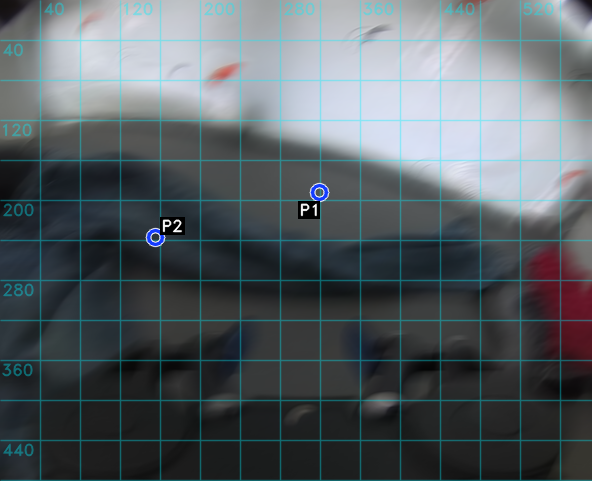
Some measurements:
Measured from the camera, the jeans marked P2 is 344mm away.
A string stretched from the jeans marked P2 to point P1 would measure 308mm.
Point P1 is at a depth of 512mm.
